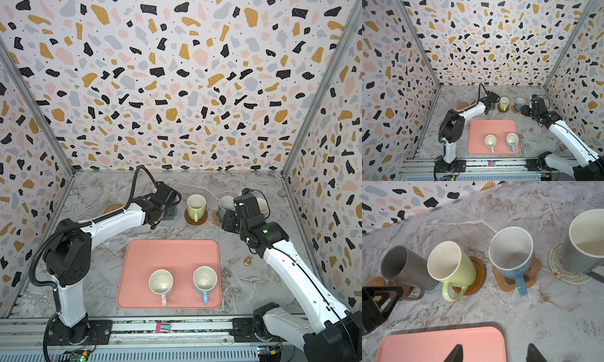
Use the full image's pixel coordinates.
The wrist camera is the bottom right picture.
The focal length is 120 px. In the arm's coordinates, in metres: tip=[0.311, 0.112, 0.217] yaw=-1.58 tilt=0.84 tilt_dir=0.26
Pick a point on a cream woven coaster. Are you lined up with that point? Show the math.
Cream woven coaster: pixel (567, 279)
Spot straight below the gripper: (519, 334)
Gap right in the image: about 0.118 m
Gap up in the image: about 0.110 m
Image right, in the arm's axes = (cos(yaw), sin(yaw)) = (cos(-1.58), sin(-1.58)) = (-0.009, -1.000)
Image up, in the arm's axes = (-sin(yaw), cos(yaw)) = (1.000, -0.009)
Move = gap right * image right + gap up * image up = 0.118 * (-0.009, -1.000) + 0.110 * (1.000, -0.009) = (0.109, -0.119) m
New position = tip + move = (0.311, 0.112) + (0.109, -0.119) = (0.420, -0.007) m
Length of the move = sqrt(0.109^2 + (-0.119)^2) = 0.161 m
Lined up (within 0.02 m)? 0.161 >= 0.02, so no
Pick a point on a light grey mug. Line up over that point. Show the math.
Light grey mug: pixel (595, 239)
Spot straight below the gripper: (519, 334)
Gap right in the image: about 0.165 m
Gap up in the image: about 0.163 m
Image right, in the arm's axes = (cos(yaw), sin(yaw)) = (cos(-1.58), sin(-1.58)) = (-0.009, -1.000)
Image up, in the arm's axes = (-sin(yaw), cos(yaw)) = (1.000, -0.009)
Move = gap right * image right + gap up * image up = 0.165 * (-0.009, -1.000) + 0.163 * (1.000, -0.009) = (0.162, -0.166) m
New position = tip + move = (0.311, 0.112) + (0.162, -0.166) = (0.473, -0.054) m
Length of the move = sqrt(0.162^2 + (-0.166)^2) = 0.232 m
Lined up before moving (within 0.02 m)? 0.232 >= 0.02, so no
